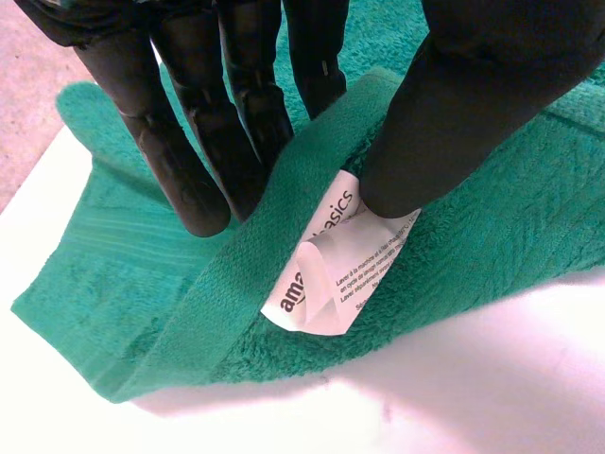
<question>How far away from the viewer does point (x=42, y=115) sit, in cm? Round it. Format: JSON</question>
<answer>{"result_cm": 52}</answer>
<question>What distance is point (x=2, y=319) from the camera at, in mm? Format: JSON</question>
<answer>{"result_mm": 340}</answer>
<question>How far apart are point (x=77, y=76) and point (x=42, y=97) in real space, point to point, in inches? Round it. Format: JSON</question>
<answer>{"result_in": 2}</answer>
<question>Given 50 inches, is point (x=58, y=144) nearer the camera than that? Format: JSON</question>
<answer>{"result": true}</answer>
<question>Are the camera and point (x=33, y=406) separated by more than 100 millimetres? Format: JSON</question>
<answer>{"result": true}</answer>
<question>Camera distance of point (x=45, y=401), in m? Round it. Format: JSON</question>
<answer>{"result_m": 0.25}</answer>
